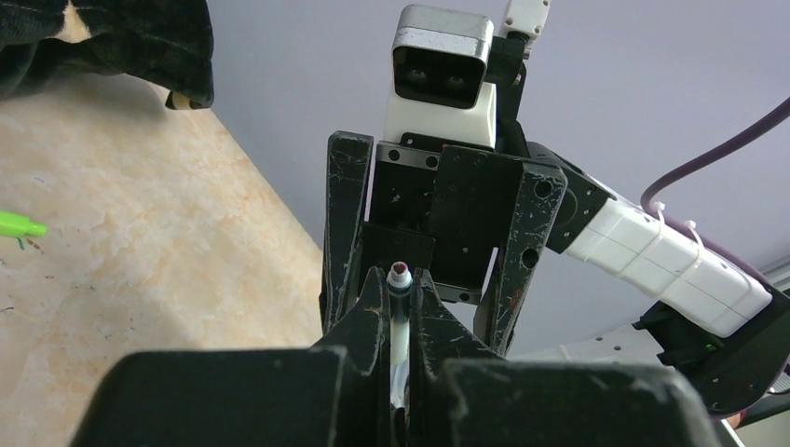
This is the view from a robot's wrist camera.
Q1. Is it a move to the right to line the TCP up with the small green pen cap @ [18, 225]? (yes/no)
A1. no

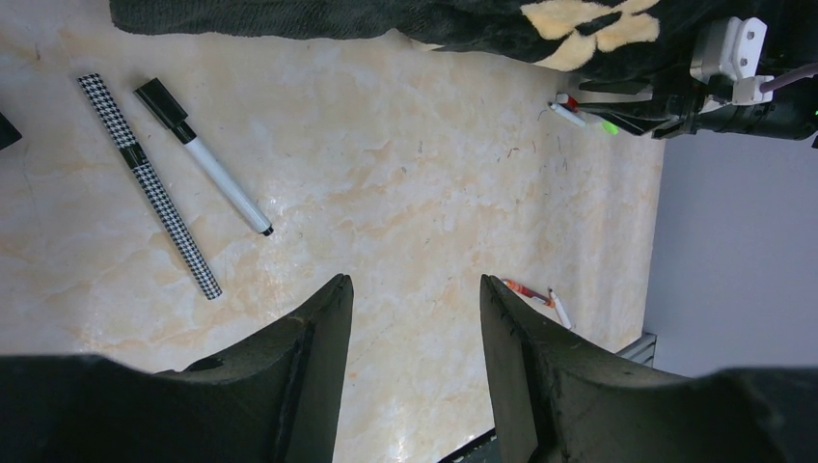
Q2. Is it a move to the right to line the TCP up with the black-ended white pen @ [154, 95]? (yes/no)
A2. no

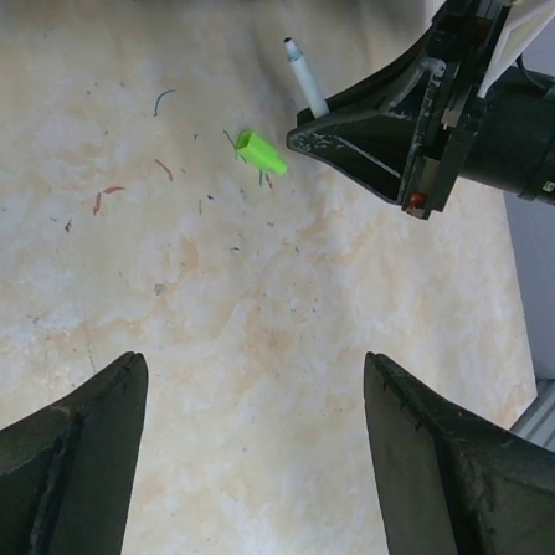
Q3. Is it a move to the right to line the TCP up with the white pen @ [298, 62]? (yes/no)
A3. yes

